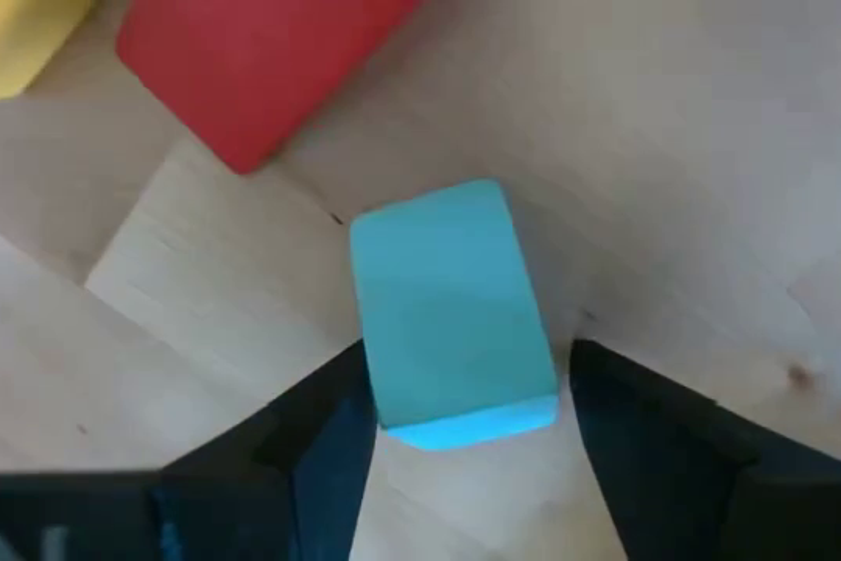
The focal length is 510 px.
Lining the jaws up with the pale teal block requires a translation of 8 millimetres to the left and 19 millimetres up.
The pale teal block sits 86 millimetres from the camera.
